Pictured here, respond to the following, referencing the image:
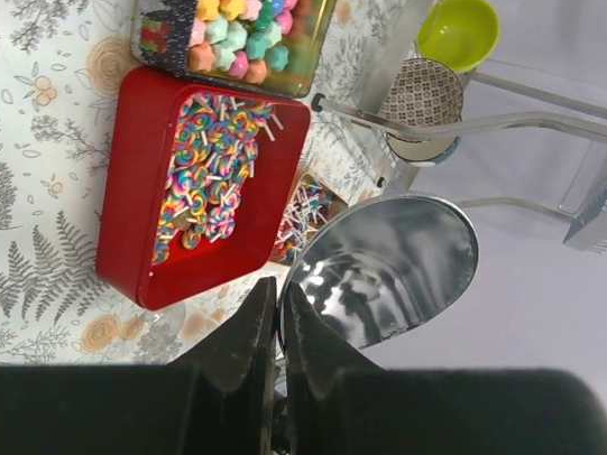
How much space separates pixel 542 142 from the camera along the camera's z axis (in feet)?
2.908

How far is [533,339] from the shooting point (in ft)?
2.815

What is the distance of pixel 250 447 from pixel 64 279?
1.096ft

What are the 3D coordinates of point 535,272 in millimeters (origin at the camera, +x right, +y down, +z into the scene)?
(450, 88, 869)

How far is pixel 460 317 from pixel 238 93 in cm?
74.3

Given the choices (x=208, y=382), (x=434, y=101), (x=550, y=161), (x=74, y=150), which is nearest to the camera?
(x=208, y=382)

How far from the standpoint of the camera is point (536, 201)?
88.0 centimetres

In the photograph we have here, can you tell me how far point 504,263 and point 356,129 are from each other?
0.436 metres

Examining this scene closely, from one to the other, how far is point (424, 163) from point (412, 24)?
8.39 inches

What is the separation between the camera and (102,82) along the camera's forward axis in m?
0.296

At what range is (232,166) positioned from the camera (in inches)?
17.32

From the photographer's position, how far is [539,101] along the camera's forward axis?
0.865m

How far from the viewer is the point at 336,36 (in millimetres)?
530

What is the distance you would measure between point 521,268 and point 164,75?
80.1 cm

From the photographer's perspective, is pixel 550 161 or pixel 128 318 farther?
pixel 550 161

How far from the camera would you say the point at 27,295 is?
1.028 feet

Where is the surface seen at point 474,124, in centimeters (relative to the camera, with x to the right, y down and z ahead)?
(18.2, -11.0, 47.9)

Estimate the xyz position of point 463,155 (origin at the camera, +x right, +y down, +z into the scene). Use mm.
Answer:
(336, -152, 941)

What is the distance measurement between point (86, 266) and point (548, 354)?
0.838 meters

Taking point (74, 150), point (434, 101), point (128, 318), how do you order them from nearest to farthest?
point (74, 150) < point (128, 318) < point (434, 101)

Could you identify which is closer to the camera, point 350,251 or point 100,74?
point 350,251

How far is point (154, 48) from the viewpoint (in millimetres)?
290

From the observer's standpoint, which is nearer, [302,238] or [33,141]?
[33,141]
